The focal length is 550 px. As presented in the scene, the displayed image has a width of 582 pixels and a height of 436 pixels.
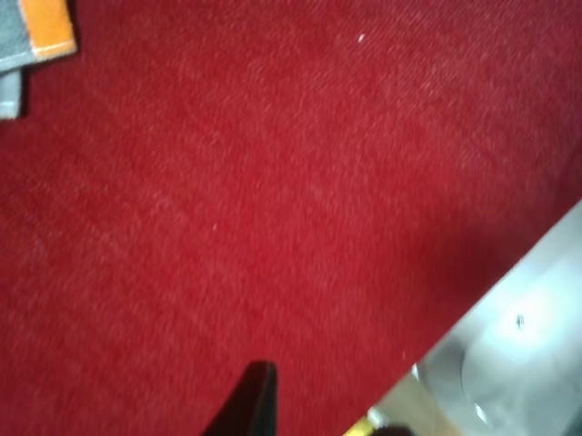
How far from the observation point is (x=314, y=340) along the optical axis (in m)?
0.31

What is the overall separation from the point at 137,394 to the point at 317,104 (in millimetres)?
188

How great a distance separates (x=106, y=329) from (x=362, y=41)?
0.688 feet

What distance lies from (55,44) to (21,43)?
0.052ft

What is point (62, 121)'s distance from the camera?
29.5 centimetres

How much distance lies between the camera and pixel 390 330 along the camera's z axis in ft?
1.02

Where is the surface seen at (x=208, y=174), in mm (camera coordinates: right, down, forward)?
(-48, -25, 300)

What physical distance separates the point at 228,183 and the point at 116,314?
9.4cm

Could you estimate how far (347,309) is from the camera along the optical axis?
0.31 metres

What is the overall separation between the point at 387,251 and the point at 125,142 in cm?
15.5

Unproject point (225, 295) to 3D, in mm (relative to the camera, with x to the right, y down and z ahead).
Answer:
(-39, 42, 305)

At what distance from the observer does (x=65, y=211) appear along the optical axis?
0.30 meters

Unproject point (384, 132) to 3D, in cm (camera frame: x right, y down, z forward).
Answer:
(4.8, -4.9, 30.4)

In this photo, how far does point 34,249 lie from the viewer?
29.8cm

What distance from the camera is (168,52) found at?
296 mm

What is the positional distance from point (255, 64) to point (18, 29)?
118 millimetres

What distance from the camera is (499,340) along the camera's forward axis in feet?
1.04

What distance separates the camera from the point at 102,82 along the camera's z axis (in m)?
0.29
